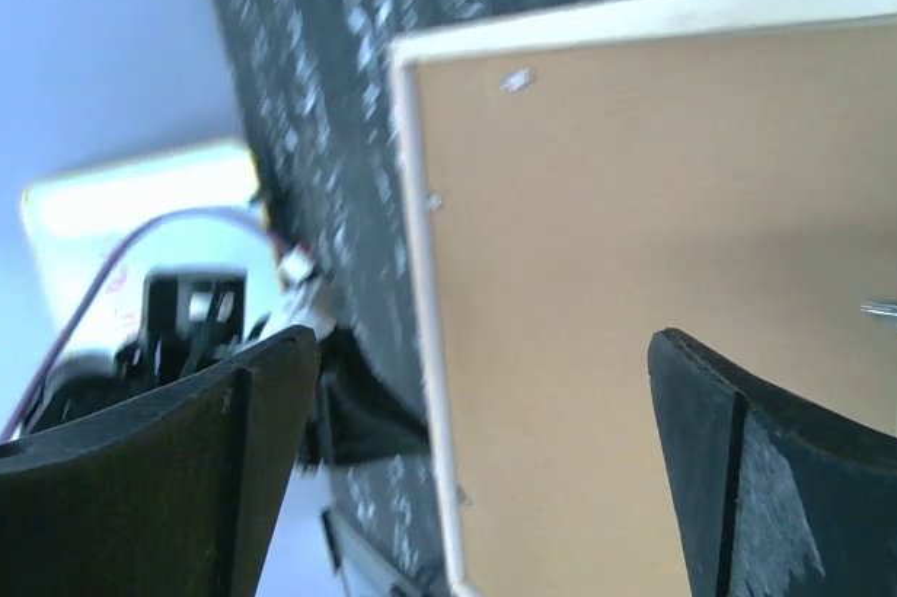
Would moving the gripper 200 mm in its pointing direction leave it still before the brown backing board at (685, 190)? True or false?
false
For alignment with the brown backing board at (685, 190), would you move the gripper left or right? Tell me briefly.
Right, I think.
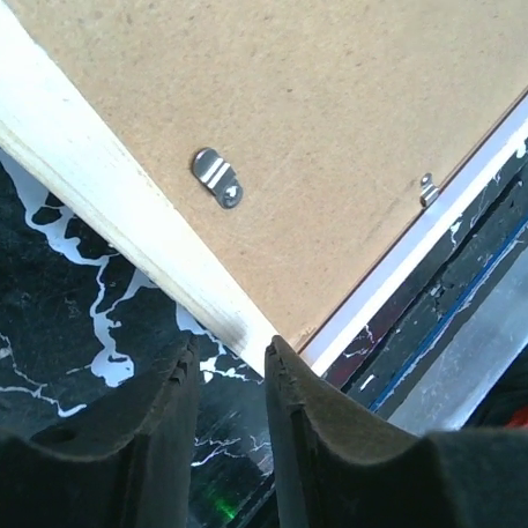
Would moving the gripper 110 mm in its pointing direction leave it still before the brown backing board at (346, 95)? True or false?
false
For alignment with the brown backing board at (346, 95), would you move the gripper left or right? Tell me briefly.
Right, I think.
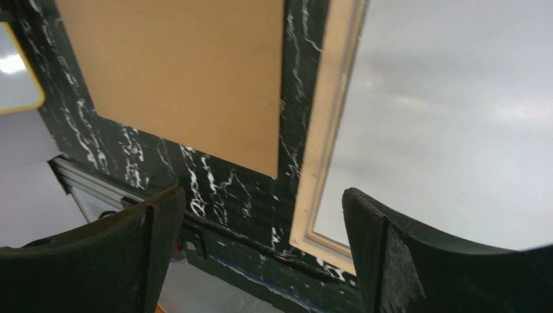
Would moving the gripper 100 mm in its pointing direction leave it still before the brown backing board at (179, 59)? True or false?
true
For alignment with the brown backing board at (179, 59), would you move the gripper left or right? Tell me briefly.
Left, I think.
